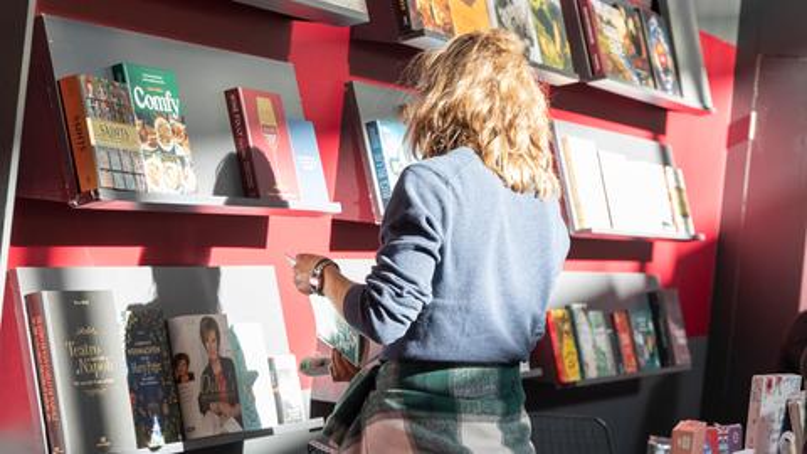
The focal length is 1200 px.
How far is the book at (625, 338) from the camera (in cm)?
462.9
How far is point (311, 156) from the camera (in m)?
3.205
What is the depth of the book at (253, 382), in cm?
300.2
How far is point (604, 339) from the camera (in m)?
4.484
